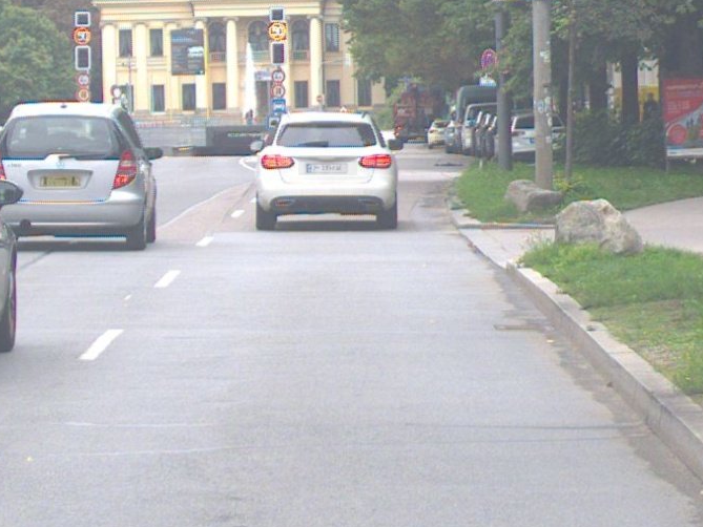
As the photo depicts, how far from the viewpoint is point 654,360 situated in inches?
741

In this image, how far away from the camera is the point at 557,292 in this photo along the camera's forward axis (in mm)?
26840

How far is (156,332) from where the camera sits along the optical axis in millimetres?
22670

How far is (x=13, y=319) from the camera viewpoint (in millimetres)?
20374

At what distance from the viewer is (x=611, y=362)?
65.2 ft

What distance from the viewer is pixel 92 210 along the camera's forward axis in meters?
37.3

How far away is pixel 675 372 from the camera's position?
17619mm

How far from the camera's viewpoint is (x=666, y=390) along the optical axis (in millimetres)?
18248

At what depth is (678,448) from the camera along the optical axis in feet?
50.4
